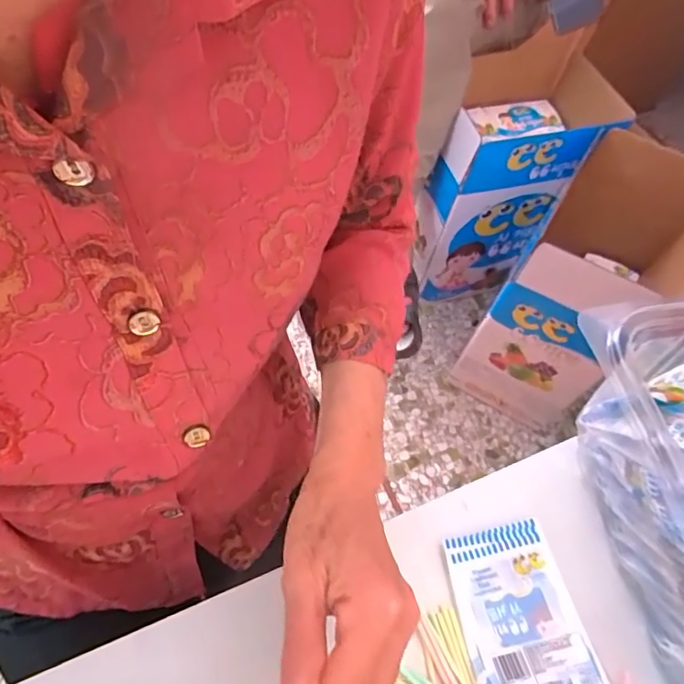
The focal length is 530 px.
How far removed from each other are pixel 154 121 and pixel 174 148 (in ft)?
0.05

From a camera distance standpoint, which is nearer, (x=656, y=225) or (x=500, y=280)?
(x=656, y=225)

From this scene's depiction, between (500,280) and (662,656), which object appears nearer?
(662,656)

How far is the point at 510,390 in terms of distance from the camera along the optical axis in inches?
43.70

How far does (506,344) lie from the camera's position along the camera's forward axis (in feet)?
3.25

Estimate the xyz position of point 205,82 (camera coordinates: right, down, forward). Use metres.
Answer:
(-0.054, -0.102, 0.207)

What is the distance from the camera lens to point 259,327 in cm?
29.0

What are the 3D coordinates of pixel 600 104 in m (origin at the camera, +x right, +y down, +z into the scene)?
(0.464, -0.432, 1.016)

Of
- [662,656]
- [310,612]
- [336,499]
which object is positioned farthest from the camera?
[662,656]

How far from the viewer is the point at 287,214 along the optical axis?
25.7cm

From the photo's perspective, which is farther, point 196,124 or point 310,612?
point 310,612

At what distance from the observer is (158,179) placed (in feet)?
0.73

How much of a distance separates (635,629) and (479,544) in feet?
0.37

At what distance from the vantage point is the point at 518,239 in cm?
112.4

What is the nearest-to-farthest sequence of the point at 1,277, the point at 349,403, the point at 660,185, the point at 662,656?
the point at 1,277
the point at 349,403
the point at 662,656
the point at 660,185

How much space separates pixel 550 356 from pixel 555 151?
0.35 meters

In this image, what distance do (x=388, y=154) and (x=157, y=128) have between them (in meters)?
0.17

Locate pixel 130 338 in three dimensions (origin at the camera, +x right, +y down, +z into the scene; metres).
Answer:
(-0.103, -0.001, 0.251)

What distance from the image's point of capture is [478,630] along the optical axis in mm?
349

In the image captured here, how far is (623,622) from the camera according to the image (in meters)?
0.37

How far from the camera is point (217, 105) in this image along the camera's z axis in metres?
0.22

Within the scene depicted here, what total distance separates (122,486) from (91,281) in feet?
0.45

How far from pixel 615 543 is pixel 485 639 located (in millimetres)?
119
